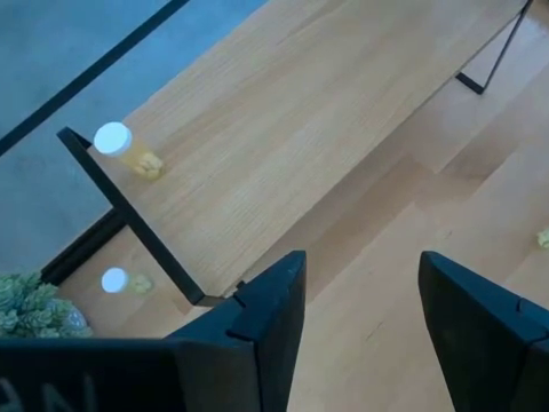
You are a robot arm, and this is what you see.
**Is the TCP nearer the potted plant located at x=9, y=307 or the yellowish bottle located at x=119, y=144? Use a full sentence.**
Of the potted plant located at x=9, y=307 and the yellowish bottle located at x=119, y=144, the one with less distance to the fingertips is the yellowish bottle.

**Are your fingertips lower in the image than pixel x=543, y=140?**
Yes.

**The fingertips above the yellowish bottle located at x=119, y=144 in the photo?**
No.

